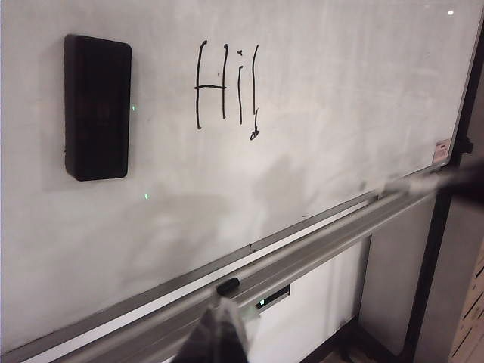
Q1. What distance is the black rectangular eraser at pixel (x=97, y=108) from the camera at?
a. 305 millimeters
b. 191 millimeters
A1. a

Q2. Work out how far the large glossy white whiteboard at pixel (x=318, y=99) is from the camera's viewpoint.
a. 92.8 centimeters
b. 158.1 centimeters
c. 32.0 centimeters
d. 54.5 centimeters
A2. d

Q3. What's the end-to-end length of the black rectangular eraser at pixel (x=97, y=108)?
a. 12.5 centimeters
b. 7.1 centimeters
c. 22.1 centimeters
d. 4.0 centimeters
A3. a

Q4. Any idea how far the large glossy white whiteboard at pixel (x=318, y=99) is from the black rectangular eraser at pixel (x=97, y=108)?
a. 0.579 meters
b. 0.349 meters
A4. b

